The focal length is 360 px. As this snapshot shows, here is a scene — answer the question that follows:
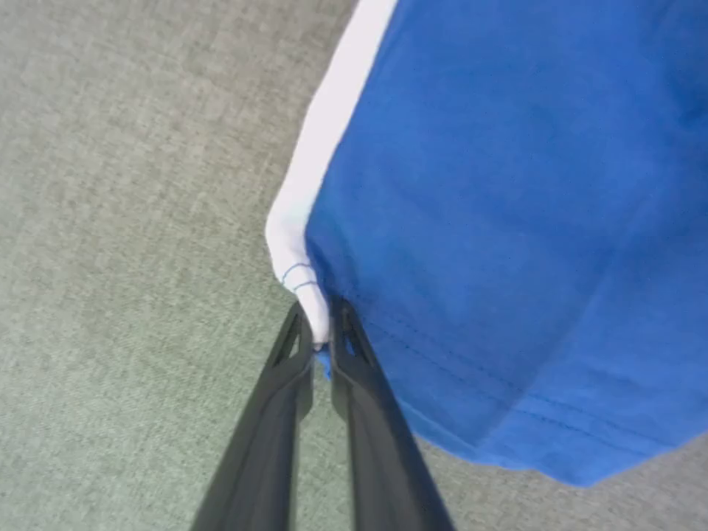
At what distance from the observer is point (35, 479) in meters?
0.132

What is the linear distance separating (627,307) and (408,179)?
0.070 meters

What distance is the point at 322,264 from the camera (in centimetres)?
11.0

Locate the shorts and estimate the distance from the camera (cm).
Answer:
[531,221], 10.2 cm

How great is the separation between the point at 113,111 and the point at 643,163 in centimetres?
16.1

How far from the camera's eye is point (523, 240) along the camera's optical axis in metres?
0.103

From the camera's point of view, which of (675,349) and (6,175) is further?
(6,175)

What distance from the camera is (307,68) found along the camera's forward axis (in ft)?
0.362

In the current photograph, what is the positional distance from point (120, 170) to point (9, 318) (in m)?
0.074

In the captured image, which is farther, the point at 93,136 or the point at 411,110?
the point at 93,136

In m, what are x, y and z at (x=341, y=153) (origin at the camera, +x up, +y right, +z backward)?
(0.033, -0.004, -0.106)

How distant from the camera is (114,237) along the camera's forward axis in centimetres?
12.2

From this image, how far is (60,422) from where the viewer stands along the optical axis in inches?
5.05

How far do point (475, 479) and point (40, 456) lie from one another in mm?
158

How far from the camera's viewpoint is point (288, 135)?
0.112 metres

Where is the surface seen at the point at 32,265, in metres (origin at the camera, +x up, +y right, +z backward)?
(0.000, -0.119, -0.126)

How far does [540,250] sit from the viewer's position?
0.341 feet
